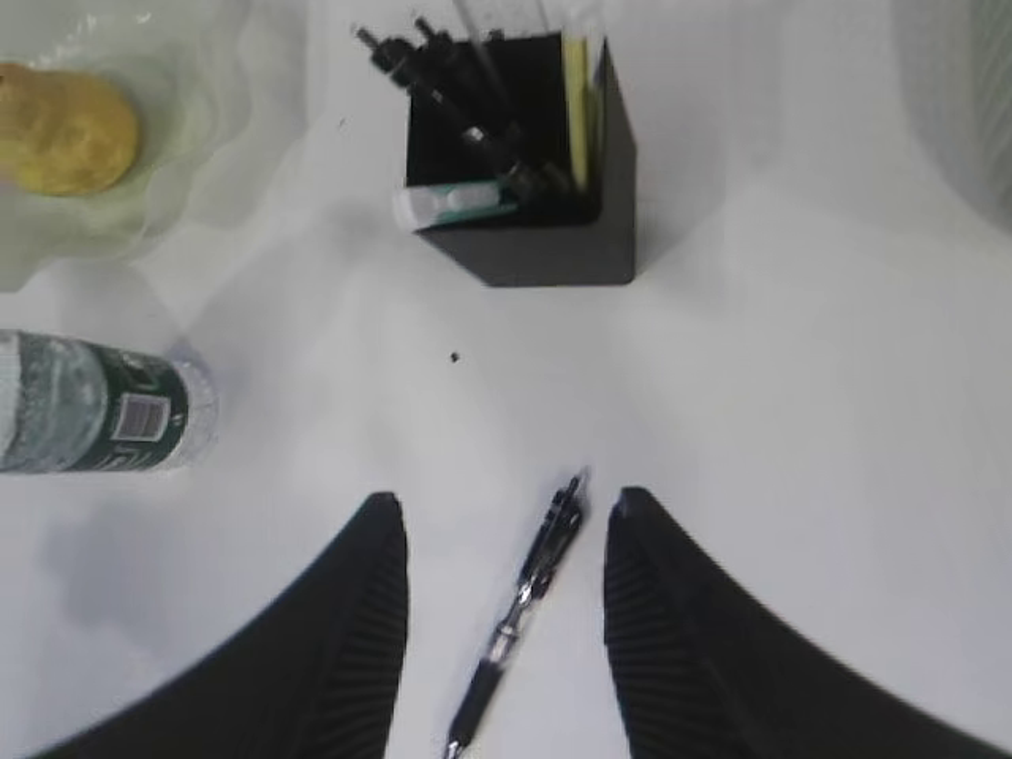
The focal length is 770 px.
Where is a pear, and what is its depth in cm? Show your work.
Position in the image: (65, 128)
Opposite edges: (71, 71), (71, 195)
Apparent size = 195 - 71 = 124 px
True size: about 6.3 cm
Depth = focal length * true size / apparent size = 770 * 6.3 / 124 = 39.1 cm
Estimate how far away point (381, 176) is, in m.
0.409
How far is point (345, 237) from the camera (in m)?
0.409
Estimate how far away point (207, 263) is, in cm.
42.9
